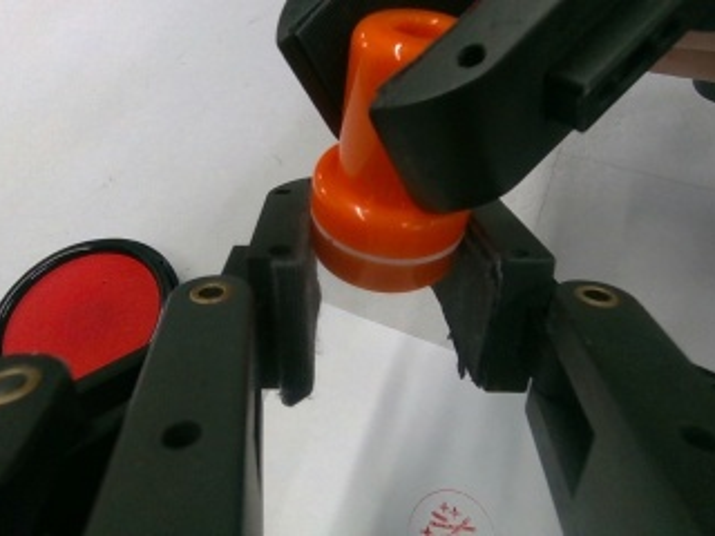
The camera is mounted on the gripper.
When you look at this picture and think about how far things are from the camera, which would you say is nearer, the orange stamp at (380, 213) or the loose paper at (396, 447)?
orange stamp
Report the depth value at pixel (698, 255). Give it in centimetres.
17.6
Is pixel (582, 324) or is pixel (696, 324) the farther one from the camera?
pixel (696, 324)
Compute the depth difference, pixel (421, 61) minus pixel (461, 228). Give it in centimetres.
-2.3
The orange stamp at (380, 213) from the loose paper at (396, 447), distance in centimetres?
9.6
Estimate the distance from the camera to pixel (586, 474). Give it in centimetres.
6.3
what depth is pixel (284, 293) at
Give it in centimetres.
7.8
